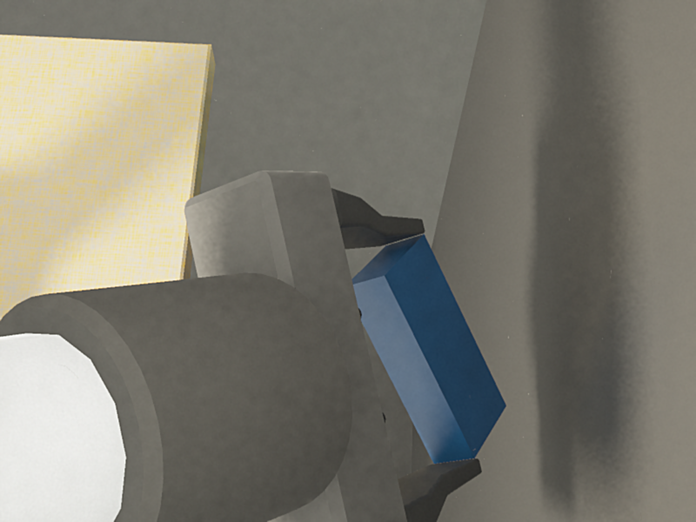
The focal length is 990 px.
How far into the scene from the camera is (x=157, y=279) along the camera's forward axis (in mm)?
665

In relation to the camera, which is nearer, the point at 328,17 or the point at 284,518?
the point at 284,518

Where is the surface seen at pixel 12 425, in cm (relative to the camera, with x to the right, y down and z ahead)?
(-6.8, 3.3, 19.9)

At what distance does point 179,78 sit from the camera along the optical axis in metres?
0.726

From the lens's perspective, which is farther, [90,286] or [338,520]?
[90,286]

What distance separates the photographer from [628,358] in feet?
0.959

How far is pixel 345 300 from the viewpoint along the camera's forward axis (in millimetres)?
307

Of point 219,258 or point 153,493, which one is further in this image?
point 219,258

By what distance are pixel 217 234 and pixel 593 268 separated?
131mm

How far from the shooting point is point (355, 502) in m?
0.288

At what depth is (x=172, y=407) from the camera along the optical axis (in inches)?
8.68

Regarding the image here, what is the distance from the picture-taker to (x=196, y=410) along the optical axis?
22.6cm

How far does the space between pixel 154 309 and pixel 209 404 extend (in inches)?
1.09

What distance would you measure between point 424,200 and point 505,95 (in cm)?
81.8

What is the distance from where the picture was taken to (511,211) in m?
0.533

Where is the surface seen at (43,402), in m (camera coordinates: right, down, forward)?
(-0.064, 0.030, 0.208)
